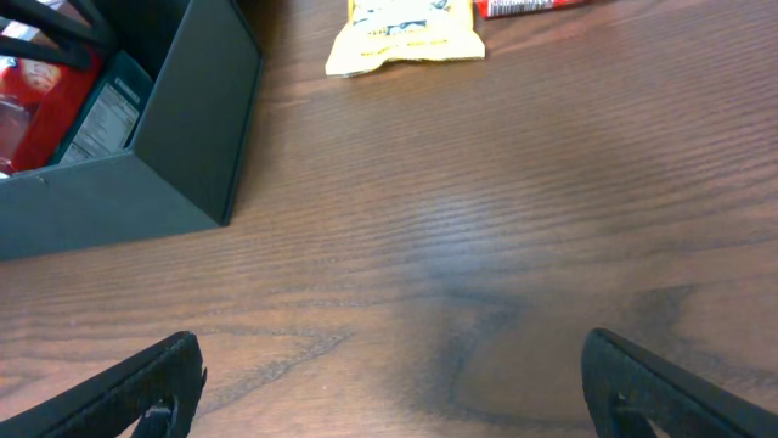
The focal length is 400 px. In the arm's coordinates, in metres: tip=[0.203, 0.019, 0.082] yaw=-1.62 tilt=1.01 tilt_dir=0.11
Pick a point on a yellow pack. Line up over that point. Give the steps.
Yellow pack: pixel (406, 32)
Spot straight below the gripper: (439, 408)
Gap right in the image ≈ -0.003 m
Gap up in the image ≈ 0.233 m
Image right, in the arm's axes = (cos(yaw), sin(yaw)) = (cos(-1.62), sin(-1.62)) = (-0.049, -0.999)
Image up, in the arm's axes = (-sin(yaw), cos(yaw)) = (0.999, -0.049)
Move = gap right × image right + gap up × image up = -0.003 × (-0.049, -0.999) + 0.233 × (0.999, -0.049) = (0.233, -0.008) m
Target = tip + move = (0.203, 0.019) + (0.233, -0.008) = (0.436, 0.011) m
Length of the move = √(0.233² + (-0.008)²) = 0.233 m
Already lined up (within 0.02 m)? 0.233 ≥ 0.02, so no
